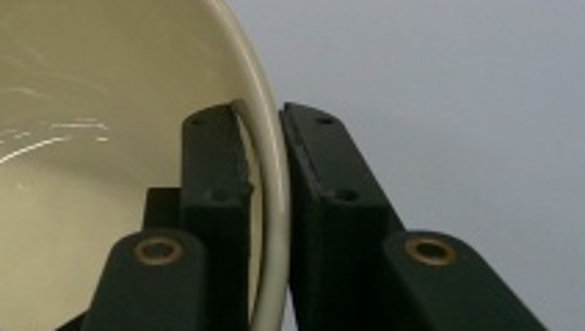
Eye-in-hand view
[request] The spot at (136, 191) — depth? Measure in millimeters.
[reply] 178 millimeters
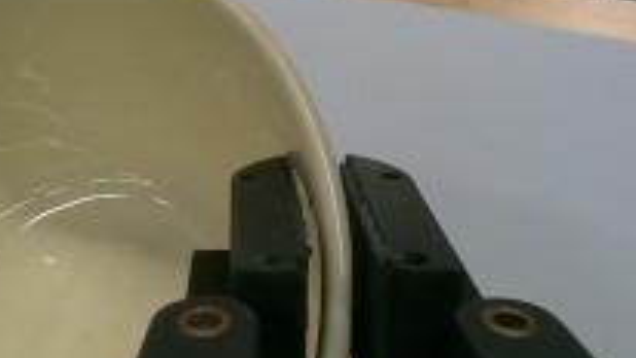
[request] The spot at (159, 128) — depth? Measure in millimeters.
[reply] 172 millimeters
